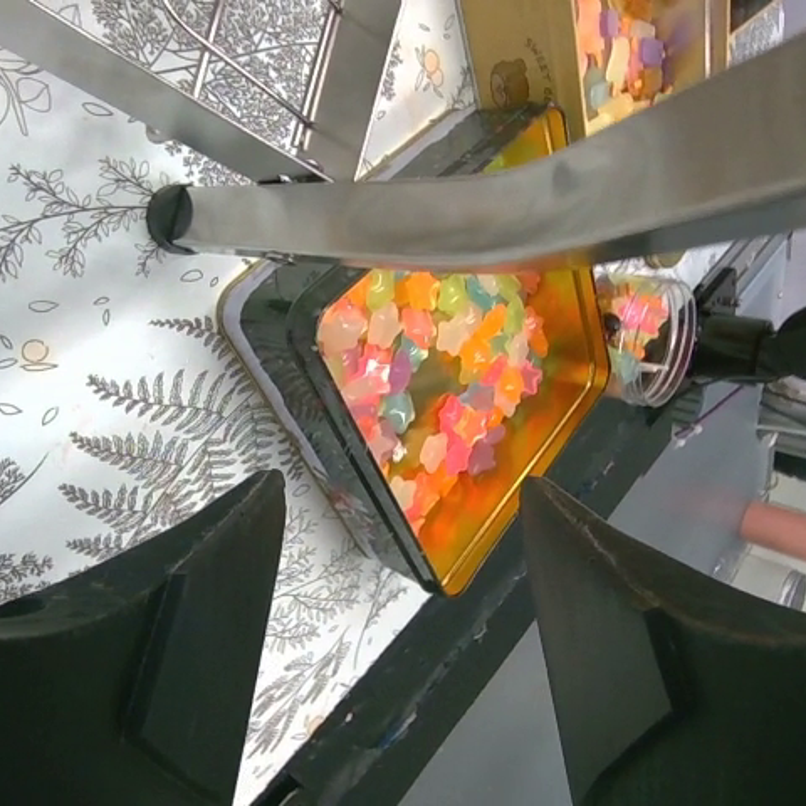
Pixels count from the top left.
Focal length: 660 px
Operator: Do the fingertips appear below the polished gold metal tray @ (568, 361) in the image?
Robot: yes
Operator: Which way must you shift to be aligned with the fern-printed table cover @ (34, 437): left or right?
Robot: left
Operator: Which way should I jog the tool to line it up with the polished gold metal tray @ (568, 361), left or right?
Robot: right
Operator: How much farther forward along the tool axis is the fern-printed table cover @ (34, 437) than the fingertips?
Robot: 1.7 inches
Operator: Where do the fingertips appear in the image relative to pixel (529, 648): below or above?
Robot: above
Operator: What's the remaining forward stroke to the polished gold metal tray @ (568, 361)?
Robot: 7.6 inches
